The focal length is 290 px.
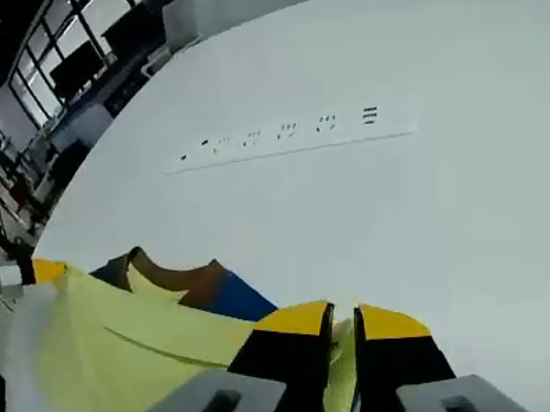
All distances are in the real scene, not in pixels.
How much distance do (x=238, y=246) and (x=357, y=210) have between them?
9.6cm

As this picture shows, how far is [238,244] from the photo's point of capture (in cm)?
22.8

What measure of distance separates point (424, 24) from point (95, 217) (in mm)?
576

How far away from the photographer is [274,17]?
0.666 m

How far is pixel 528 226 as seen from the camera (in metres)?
0.125

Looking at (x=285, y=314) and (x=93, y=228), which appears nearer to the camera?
(x=285, y=314)

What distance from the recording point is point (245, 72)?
457 mm

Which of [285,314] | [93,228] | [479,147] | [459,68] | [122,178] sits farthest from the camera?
[122,178]

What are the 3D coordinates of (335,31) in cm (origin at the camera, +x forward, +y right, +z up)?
(42.2, 9.1, 29.4)

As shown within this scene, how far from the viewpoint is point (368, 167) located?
21.3 centimetres

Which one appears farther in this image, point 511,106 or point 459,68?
point 459,68

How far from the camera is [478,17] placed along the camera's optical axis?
28.1 centimetres

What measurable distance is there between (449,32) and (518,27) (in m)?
0.107

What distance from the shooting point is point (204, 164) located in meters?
0.324

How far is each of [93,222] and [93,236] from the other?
36 mm

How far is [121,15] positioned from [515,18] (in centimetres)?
412.3

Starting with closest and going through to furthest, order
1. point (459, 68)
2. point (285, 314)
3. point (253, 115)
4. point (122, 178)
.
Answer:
point (285, 314), point (459, 68), point (253, 115), point (122, 178)

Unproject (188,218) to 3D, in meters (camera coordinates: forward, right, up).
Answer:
(0.279, -0.085, -0.013)

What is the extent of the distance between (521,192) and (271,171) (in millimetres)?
204

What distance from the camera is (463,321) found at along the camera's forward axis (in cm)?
12.1

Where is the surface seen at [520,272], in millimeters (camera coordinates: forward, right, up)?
(116, 130, -42)

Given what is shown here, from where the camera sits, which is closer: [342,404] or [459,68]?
[342,404]

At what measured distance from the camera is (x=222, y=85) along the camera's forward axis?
46.4cm
